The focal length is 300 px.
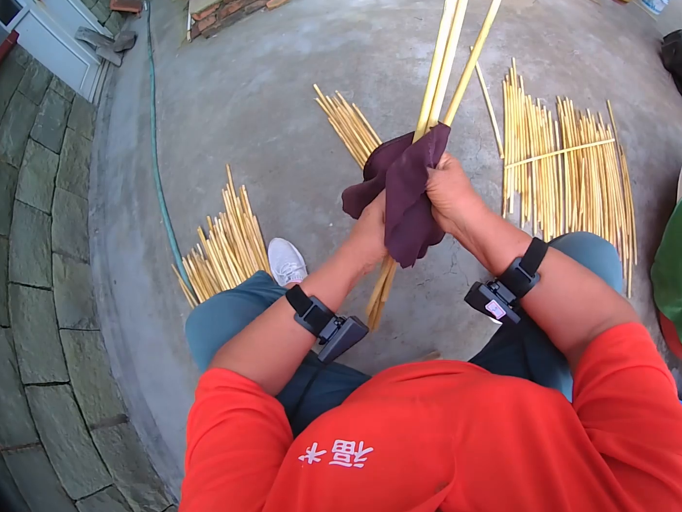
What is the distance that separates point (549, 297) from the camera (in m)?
0.253

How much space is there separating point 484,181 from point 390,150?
0.559 meters

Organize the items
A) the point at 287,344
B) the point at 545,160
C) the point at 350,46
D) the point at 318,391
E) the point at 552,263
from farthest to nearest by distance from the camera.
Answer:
the point at 350,46
the point at 545,160
the point at 318,391
the point at 287,344
the point at 552,263

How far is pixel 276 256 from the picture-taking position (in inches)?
31.28

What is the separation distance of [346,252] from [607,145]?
3.448 ft

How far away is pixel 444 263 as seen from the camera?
0.762 metres

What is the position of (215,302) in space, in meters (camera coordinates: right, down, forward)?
(-0.186, 0.068, 0.408)

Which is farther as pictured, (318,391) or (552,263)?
(318,391)

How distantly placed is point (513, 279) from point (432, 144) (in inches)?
6.64

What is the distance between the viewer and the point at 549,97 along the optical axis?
2.478 ft

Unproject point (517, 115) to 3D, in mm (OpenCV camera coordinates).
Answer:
(564, -460, 771)

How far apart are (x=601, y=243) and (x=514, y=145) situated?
61.6 centimetres

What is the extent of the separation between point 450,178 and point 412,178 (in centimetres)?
4.3

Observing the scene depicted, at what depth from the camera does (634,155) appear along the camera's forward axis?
65.2cm

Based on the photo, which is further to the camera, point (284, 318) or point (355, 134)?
point (355, 134)

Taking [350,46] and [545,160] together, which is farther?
[350,46]

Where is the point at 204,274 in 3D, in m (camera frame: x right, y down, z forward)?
(-0.428, 0.060, 0.865)

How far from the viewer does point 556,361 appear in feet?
0.947

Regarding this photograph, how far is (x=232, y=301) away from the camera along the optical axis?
413 millimetres

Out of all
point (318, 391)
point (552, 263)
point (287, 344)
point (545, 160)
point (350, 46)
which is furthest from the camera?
point (350, 46)

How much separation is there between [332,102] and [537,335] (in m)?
0.904

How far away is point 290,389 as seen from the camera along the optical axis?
1.185ft

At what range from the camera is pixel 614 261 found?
10.27 inches
